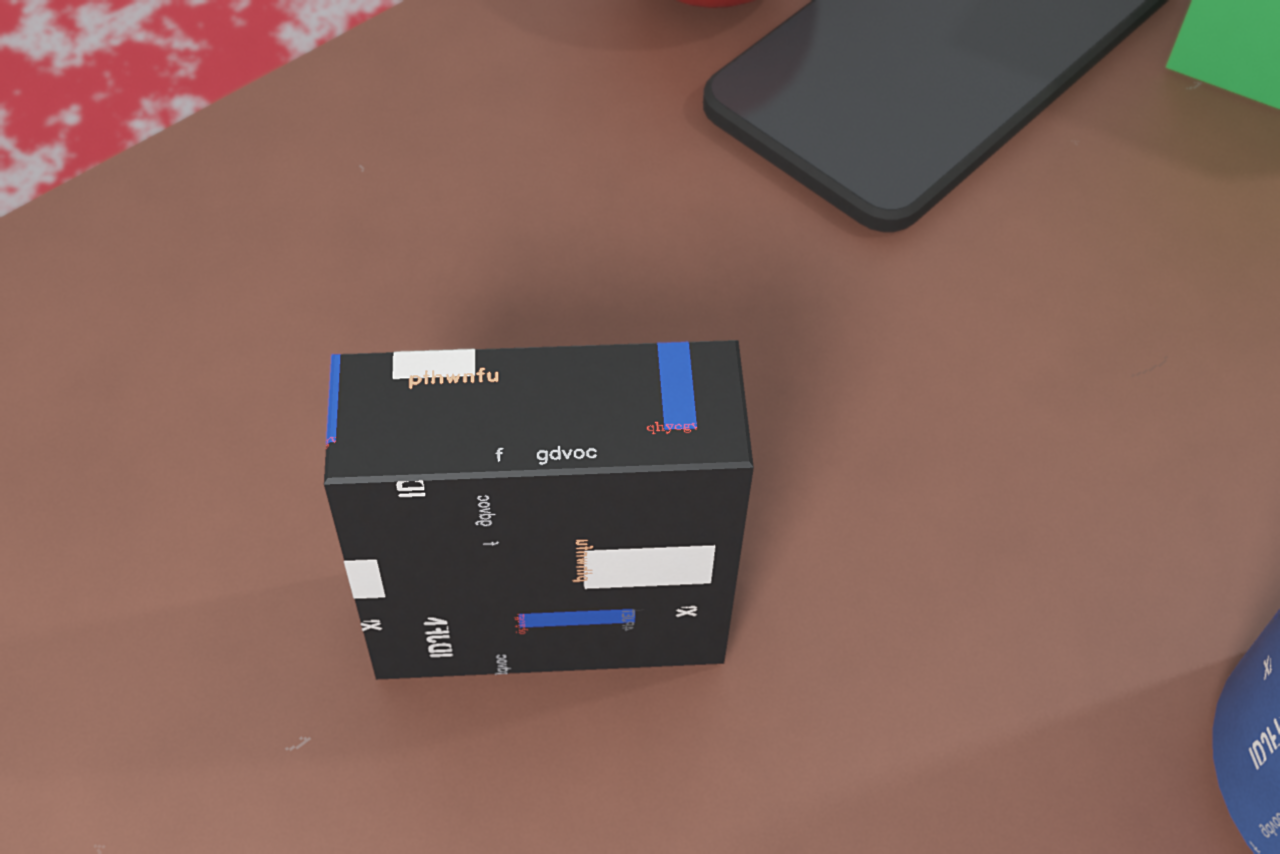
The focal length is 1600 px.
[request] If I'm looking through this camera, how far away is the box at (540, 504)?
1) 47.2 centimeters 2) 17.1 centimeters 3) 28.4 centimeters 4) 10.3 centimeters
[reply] 3
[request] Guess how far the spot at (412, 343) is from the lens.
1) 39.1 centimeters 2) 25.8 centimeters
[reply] 1
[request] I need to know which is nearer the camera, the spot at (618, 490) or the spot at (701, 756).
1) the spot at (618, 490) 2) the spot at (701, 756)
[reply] 1
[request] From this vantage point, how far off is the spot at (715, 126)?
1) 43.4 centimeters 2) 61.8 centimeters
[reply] 1
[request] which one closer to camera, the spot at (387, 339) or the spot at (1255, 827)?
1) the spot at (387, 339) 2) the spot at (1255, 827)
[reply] 2
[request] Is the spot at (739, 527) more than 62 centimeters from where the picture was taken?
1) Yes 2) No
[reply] 2
